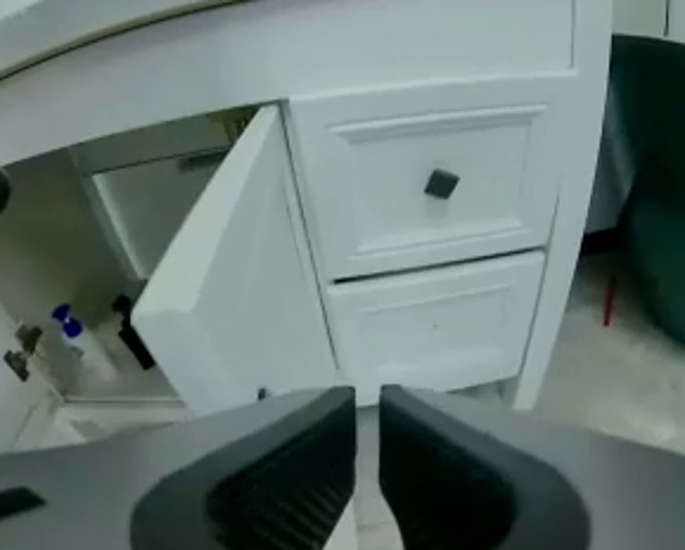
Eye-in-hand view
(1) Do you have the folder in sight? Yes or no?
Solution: no
(2) Estimate how far the small bottle near (67, 325) lies from the spot at (93, 34) in the physical scene. Give it in inches. Leave out the unit.
Solution: 19.3
